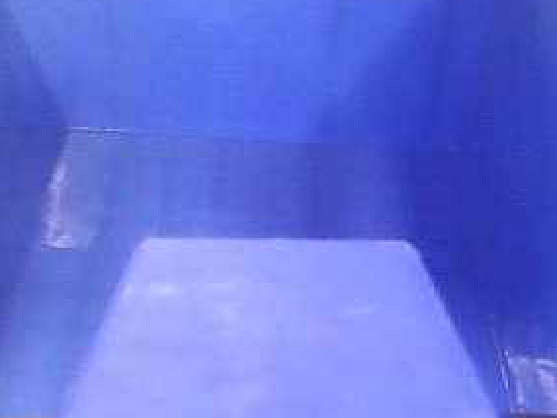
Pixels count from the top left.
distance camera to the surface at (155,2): 569 mm
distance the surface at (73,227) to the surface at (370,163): 189 mm
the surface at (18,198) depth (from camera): 560 mm
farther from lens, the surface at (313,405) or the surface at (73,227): The surface at (73,227)
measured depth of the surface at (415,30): 580 mm
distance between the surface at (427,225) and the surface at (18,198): 237 mm
